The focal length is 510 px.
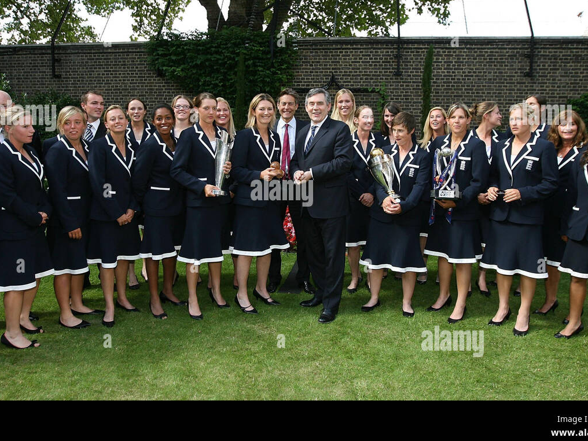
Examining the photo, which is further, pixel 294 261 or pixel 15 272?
pixel 294 261

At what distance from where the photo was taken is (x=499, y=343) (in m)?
5.17

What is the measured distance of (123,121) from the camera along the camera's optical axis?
5.52 m

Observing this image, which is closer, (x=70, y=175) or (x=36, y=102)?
(x=70, y=175)

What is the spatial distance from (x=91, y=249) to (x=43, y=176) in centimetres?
98

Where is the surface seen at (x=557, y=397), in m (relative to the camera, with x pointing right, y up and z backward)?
(2.09, -1.41, -4.09)

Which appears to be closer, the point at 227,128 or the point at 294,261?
the point at 227,128

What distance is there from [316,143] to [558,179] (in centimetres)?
263

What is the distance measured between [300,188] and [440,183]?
1.60 meters

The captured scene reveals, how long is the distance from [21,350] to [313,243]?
3229 mm

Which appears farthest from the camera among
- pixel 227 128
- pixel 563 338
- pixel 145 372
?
pixel 227 128

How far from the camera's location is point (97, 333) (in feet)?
17.5

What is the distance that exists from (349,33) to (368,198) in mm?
15205

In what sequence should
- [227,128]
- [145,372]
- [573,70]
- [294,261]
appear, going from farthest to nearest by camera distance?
[573,70], [294,261], [227,128], [145,372]

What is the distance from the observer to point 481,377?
4.41 m

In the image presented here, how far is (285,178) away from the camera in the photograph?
596cm

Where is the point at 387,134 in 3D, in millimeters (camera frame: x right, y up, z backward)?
(1308, 1205, -7126)

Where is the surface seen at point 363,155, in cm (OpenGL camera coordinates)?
(89, 84, -656)

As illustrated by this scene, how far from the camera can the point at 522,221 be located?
17.5ft

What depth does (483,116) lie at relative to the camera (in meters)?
6.25

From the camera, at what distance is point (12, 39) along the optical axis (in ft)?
68.1

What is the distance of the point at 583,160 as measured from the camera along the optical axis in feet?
16.6

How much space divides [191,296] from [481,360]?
125 inches
